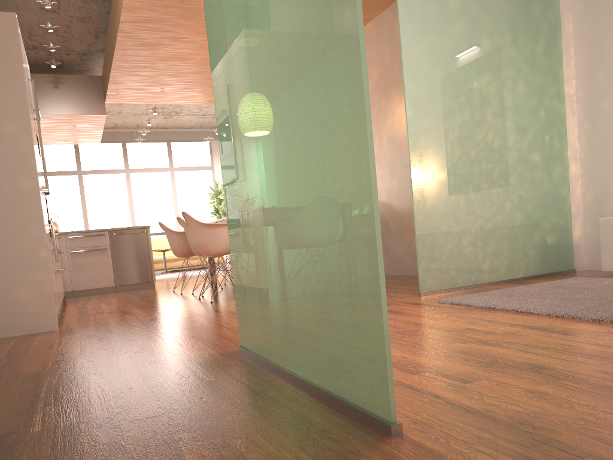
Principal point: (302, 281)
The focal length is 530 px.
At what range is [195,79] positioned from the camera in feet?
23.6

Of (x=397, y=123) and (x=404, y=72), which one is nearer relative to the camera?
(x=404, y=72)

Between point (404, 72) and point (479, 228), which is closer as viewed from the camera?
point (404, 72)

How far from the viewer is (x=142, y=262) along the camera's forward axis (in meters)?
7.50

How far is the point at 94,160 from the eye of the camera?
1193 centimetres

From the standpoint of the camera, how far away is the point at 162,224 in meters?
6.12

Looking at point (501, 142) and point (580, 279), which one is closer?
point (580, 279)

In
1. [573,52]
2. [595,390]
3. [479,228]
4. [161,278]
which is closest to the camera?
[595,390]

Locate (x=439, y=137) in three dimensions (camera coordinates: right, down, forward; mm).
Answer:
(999, -1052, 3866)

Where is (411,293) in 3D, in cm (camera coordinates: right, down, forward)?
(84, 10, 407)

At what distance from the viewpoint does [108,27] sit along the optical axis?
264 inches

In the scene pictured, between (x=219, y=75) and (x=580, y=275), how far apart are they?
10.8ft

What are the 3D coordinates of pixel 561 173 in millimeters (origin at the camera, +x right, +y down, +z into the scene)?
(2134, -890, 4359)

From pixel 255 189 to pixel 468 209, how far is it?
244 centimetres

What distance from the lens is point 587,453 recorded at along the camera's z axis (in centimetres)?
110

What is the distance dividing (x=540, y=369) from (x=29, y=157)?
11.9 feet

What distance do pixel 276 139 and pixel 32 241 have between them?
2.79 m

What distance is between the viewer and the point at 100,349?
2.91 meters

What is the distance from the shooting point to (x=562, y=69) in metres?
4.32

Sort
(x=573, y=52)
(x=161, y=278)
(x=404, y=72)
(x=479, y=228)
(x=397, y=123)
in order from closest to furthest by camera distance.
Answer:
(x=404, y=72) < (x=479, y=228) < (x=573, y=52) < (x=397, y=123) < (x=161, y=278)

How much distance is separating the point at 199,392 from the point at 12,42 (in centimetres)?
327

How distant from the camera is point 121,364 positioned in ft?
8.05

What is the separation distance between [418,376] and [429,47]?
2890 mm
